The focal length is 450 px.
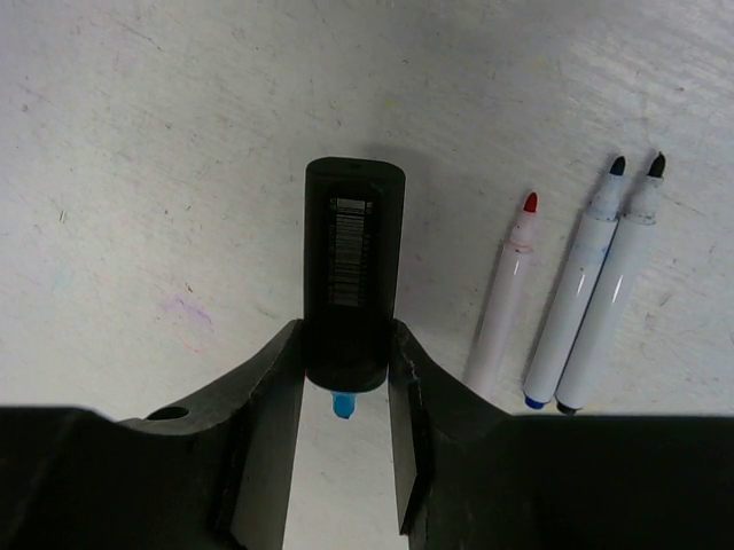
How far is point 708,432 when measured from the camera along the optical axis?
0.110 ft

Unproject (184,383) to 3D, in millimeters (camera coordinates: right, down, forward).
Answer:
(-91, 51, 223)

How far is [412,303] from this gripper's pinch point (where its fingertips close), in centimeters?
2.8

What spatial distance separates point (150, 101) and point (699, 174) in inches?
6.84

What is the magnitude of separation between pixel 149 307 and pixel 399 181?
0.149 m

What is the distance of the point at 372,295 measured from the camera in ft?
0.406

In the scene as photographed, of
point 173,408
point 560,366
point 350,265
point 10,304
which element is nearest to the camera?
point 173,408

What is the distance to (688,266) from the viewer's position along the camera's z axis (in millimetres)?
129

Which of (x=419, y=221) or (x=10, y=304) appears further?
(x=10, y=304)

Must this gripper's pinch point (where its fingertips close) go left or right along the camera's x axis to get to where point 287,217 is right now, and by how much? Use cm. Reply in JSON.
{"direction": "left", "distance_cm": 2.3}

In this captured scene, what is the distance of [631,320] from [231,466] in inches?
5.13

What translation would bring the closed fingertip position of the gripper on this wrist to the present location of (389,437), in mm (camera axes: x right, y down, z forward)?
(16, 51, 47)

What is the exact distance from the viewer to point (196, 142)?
16.0cm

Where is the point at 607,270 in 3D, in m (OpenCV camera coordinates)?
(0.070, -0.003, 0.130)

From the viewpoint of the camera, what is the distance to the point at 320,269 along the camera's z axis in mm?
120

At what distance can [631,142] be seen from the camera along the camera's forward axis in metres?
0.120

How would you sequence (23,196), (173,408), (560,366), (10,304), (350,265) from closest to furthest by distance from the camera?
(173,408), (350,265), (560,366), (23,196), (10,304)

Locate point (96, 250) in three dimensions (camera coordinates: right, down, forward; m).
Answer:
(-0.121, -0.014, 0.200)

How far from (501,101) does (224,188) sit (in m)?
0.100

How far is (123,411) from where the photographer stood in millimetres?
251

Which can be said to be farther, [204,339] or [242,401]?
[204,339]

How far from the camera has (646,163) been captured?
12.1 cm

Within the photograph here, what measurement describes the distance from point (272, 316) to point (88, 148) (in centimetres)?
9.8

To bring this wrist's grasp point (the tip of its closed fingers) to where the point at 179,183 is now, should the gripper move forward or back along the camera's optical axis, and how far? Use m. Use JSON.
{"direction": "forward", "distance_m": 0.021}

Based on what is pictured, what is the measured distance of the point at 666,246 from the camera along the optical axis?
129 millimetres

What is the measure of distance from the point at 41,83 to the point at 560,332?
8.19 inches

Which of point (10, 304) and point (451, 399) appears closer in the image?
point (451, 399)
